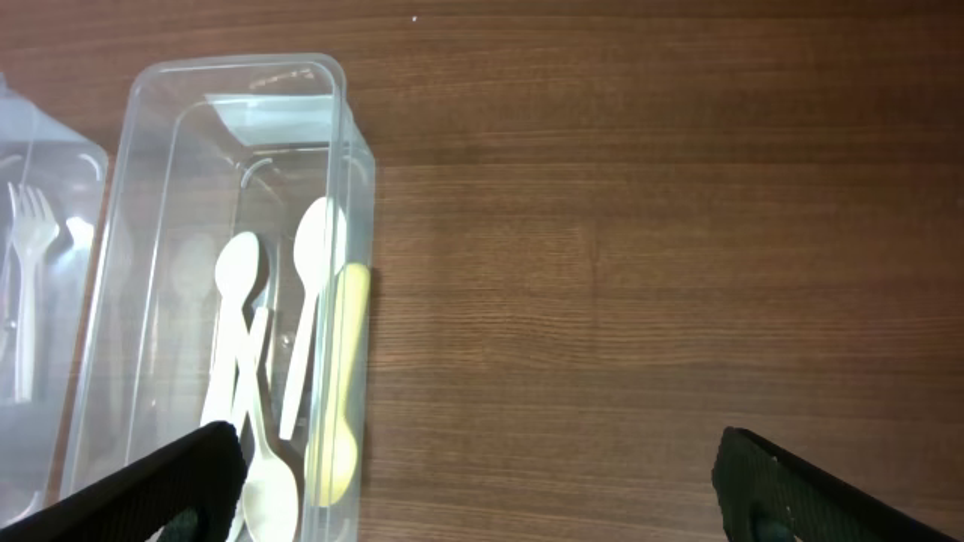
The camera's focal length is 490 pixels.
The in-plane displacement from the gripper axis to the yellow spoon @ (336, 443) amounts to 9.2 centimetres left and 16.2 centimetres down.
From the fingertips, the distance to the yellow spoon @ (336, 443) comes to 25.1 centimetres.
